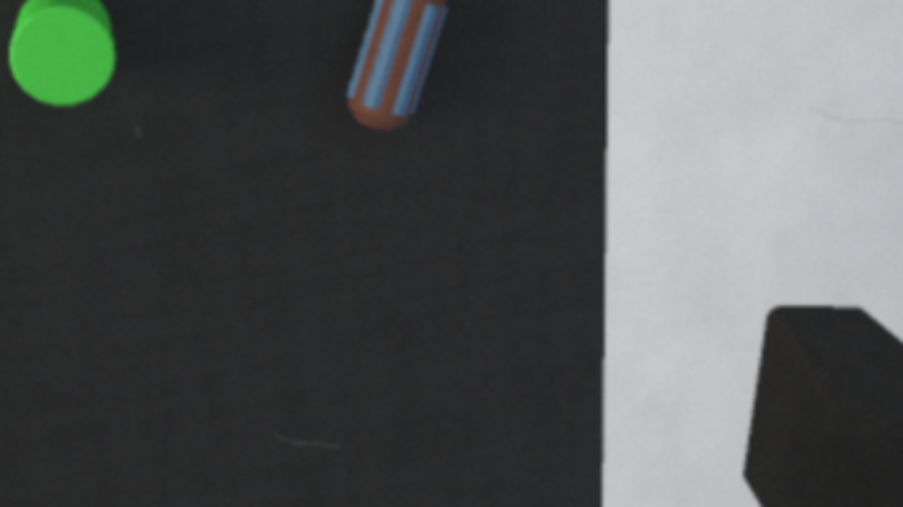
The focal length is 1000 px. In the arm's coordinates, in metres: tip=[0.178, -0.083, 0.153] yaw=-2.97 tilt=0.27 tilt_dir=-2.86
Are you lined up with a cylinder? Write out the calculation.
Cylinder: pixel (63, 45)
Spot straight below the gripper: (200, 67)
Gap right in the picture ≈ -0.030 m
Gap up in the picture ≈ 0.012 m
Picture right, in the arm's axes = (cos(yaw), sin(yaw)) = (cos(-2.97), sin(-2.97)) = (-0.985, -0.171)
Picture up, in the arm's axes = (-sin(yaw), cos(yaw)) = (0.171, -0.985)
Move = gap right × picture right + gap up × picture up = -0.030 × (-0.985, -0.171) + 0.012 × (0.171, -0.985) = (0.032, -0.007) m
Target = tip + move = (0.178, -0.083) + (0.032, -0.007) = (0.210, -0.090) m
Length of the move = √(0.032² + (-0.007)²) = 0.033 m
Lined up (within 0.02 m)? 0.033 ≥ 0.02, so no
